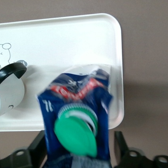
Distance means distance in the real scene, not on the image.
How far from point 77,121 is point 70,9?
24.8cm

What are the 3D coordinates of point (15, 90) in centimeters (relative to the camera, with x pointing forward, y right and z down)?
(28.9, -12.6, 1.2)

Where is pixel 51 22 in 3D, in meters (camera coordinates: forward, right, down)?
(0.295, -0.062, -0.118)

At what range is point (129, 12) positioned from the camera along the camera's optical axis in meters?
0.27

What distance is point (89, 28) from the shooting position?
0.940 ft

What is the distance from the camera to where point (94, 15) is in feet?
0.91

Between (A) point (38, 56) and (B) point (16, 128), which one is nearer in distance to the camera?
(A) point (38, 56)

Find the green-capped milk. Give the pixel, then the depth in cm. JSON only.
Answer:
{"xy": [76, 101], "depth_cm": 10.8}

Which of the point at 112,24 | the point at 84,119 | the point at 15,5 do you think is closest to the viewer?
the point at 84,119

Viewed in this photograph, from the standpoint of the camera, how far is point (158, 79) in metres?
0.29

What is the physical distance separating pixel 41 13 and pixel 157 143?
1.147ft

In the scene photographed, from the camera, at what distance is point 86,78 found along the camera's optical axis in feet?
0.41

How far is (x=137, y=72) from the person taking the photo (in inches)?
11.45

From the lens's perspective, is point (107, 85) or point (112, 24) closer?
point (107, 85)

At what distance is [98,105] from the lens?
10.7 centimetres

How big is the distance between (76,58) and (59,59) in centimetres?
3.4

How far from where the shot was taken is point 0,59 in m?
0.32

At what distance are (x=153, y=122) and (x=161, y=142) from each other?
46 mm
